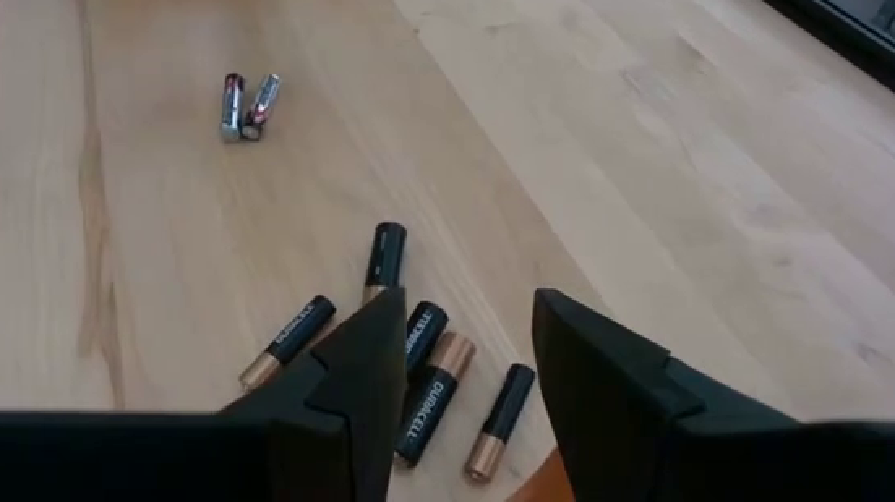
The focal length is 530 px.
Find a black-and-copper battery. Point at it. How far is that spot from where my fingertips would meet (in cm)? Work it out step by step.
Where the fingertips would meet: at (474, 306), depth ≈ 10.9 cm
Black-and-copper battery: at (313, 316), depth ≈ 19.8 cm
Forward = object depth − fingertip depth = 19.8 − 10.9 = 8.9 cm
Right of the fingertips ≈ -5.2 cm
Down from the fingertips ≈ 1.9 cm
Distance = √(forward² + right² + down²) = √(8.9² + (-5.2)² + 1.9²) = 10.5 cm
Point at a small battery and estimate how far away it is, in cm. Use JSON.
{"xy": [234, 80], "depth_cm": 27.3}
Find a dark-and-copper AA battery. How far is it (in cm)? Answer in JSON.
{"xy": [432, 391], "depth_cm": 18.4}
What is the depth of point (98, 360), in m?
0.185
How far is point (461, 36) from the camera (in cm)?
33.9
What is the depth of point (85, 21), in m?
0.306
